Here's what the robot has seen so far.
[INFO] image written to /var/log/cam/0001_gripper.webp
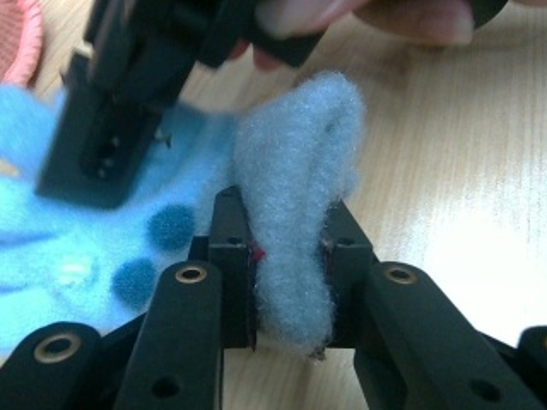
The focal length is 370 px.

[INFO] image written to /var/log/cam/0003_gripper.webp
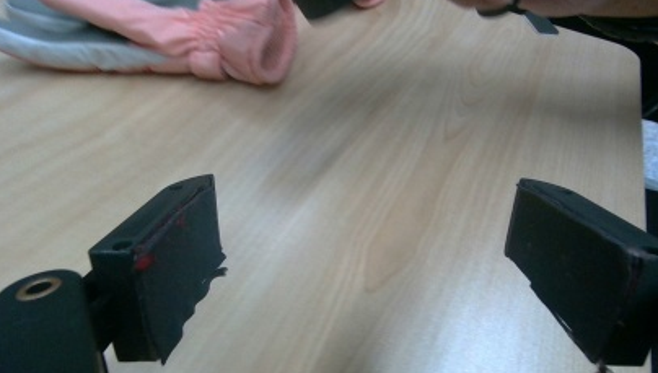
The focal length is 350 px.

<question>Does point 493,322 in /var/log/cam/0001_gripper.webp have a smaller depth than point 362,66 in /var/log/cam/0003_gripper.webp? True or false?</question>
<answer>True.</answer>
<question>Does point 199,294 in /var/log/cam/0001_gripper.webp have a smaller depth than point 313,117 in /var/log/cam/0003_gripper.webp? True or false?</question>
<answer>True.</answer>
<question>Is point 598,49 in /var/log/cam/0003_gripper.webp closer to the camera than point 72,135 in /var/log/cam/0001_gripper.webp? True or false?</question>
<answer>False.</answer>
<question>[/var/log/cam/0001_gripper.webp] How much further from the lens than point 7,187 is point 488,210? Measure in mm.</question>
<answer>About 22 millimeters.</answer>
